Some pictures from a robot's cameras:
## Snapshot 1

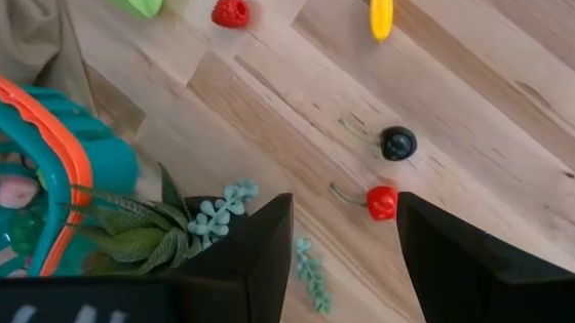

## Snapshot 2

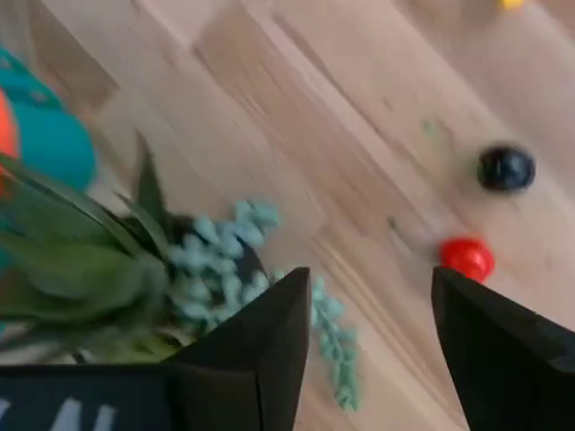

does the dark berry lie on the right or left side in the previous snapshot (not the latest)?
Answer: right
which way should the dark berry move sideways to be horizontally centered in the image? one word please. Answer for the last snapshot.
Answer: left
